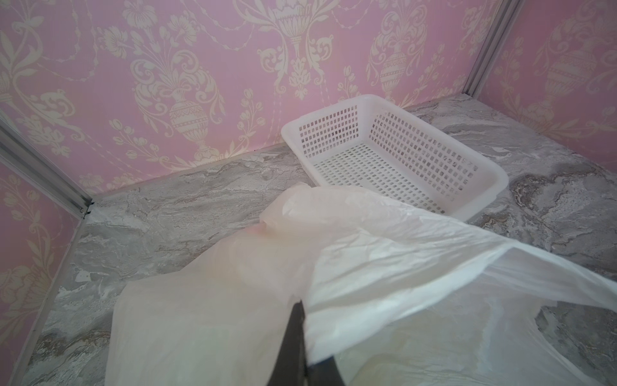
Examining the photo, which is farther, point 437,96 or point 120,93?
point 437,96

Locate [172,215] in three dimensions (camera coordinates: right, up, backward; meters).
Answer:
(-0.295, -0.055, -0.478)

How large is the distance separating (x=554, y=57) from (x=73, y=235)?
125.7 centimetres

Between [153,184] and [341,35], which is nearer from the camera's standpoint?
[341,35]

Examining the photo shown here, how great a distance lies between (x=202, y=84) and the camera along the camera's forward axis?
1.580ft

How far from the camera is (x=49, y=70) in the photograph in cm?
39.1

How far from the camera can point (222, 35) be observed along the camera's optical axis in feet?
1.433

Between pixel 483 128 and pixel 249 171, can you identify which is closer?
pixel 249 171

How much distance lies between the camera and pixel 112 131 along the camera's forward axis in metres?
0.485

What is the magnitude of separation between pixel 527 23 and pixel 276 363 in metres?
0.914

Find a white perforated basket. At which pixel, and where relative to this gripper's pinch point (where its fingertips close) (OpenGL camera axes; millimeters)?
(500,180), offset (303, 64, -242)

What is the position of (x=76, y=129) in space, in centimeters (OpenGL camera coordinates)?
(-48.9, 11.9, -45.9)

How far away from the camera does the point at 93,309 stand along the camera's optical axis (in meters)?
0.360

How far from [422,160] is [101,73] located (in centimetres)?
65.9

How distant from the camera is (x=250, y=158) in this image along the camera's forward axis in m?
0.586

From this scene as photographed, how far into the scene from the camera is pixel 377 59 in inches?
22.70

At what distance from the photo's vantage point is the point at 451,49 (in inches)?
24.92

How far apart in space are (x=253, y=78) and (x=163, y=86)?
0.628 feet
